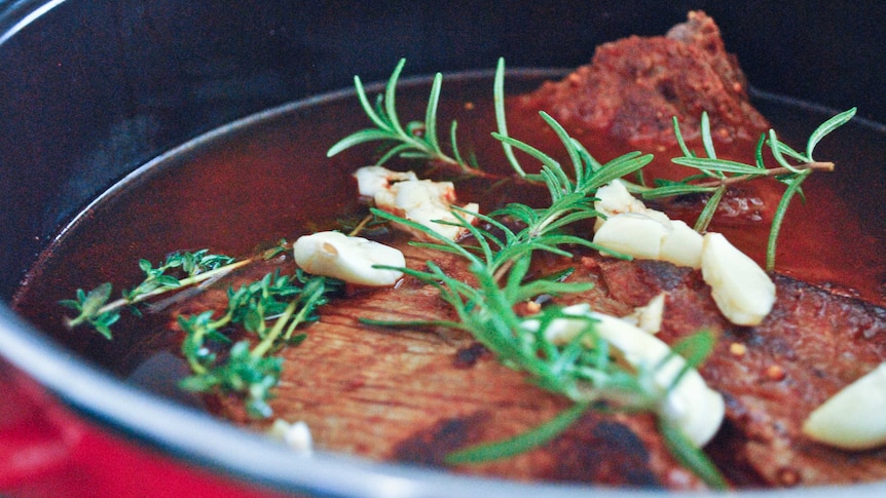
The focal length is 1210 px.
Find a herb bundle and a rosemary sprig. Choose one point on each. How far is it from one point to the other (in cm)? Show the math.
Herb bundle: at (213, 331), depth ≈ 25.9 cm
Rosemary sprig: at (514, 289), depth ≈ 24.2 cm
Gap in the image plane ≈ 6.4 cm
Depth gap = 25.9 − 24.2 = 1.7 cm
Straight-line distance = √(gap in the image plane² + depth gap²) = √(6.4² + 1.7²) = 6.6 cm
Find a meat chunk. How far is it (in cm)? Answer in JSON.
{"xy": [657, 89], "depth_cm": 36.8}
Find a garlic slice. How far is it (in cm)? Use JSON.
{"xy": [651, 354], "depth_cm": 23.1}
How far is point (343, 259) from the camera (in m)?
0.272
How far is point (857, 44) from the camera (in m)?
0.379
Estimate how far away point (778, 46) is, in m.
0.396
